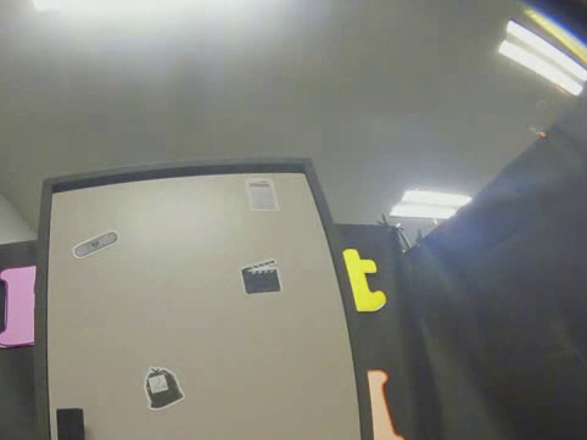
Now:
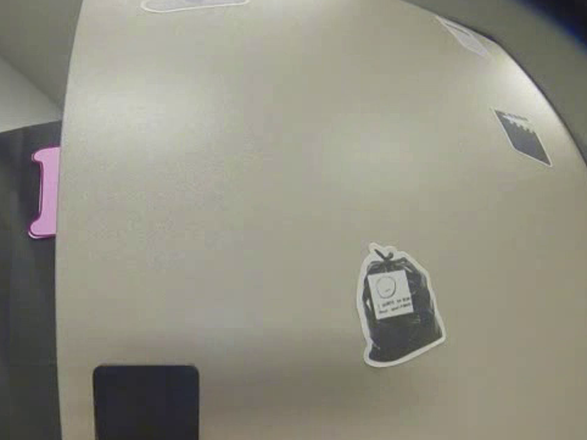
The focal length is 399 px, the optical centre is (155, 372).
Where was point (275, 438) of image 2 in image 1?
[118, 432]
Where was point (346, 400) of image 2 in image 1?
[145, 416]
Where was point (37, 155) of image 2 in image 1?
[2, 274]
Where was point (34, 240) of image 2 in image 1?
[1, 349]
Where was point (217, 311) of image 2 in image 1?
[92, 386]
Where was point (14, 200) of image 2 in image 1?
out of view
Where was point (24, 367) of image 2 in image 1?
out of view
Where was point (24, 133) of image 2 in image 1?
out of view
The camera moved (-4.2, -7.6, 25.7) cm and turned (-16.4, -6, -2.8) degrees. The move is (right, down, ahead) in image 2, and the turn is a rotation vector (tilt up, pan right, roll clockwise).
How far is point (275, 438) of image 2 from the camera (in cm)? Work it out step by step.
Match in image 1: (118, 432)
Lens distortion: too large to triangulate
Depth by eye ~ 14.8 cm
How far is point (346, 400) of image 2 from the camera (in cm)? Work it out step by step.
Match in image 1: (145, 416)
Lens distortion: too large to triangulate
Depth by eye ~ 14.4 cm
